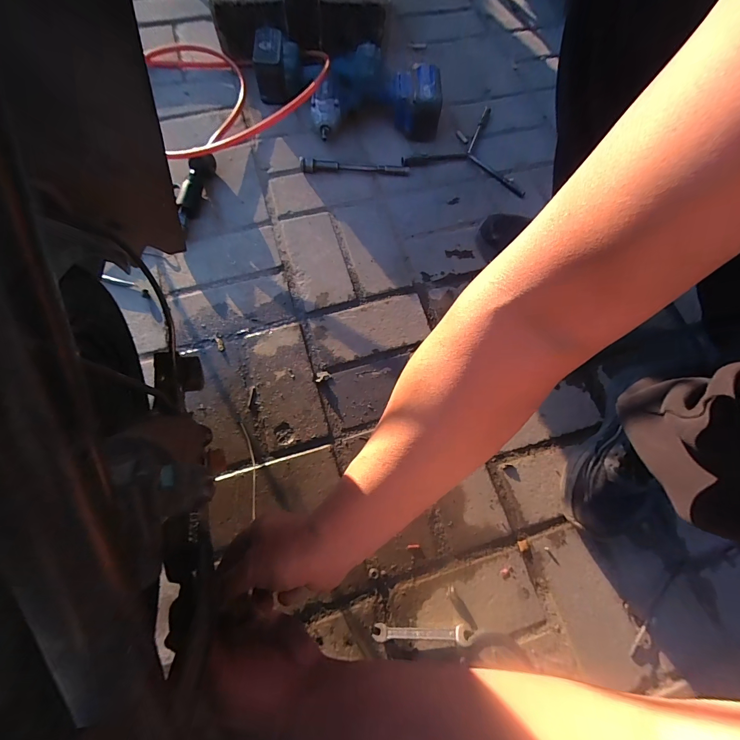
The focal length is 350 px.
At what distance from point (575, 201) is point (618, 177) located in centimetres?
2.2

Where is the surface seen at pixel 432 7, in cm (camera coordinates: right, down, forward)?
(14.1, -82.0, 79.7)

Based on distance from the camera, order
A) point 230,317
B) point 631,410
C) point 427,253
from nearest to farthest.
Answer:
point 631,410 < point 230,317 < point 427,253

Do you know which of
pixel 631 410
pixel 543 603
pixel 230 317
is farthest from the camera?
pixel 230 317

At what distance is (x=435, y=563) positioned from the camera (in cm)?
45.5

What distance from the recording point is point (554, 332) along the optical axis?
20.8 cm

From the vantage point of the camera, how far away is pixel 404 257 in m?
0.607

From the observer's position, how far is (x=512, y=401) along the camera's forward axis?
22.8cm

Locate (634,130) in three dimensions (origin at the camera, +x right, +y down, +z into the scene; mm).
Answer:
(121, -110, 161)

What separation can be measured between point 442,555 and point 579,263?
0.405 metres

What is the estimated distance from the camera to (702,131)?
0.455ft

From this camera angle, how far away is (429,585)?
1.468ft

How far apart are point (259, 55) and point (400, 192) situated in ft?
1.168

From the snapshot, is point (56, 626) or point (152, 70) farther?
point (152, 70)

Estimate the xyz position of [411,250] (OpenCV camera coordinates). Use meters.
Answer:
(0.073, -0.208, 0.614)

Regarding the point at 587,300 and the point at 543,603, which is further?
the point at 543,603

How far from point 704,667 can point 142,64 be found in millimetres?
783

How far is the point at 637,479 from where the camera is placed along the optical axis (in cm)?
44.1

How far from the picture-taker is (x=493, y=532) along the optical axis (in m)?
0.471

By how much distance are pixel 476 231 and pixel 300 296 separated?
0.331m

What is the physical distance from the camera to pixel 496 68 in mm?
746

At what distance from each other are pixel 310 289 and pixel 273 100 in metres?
0.417
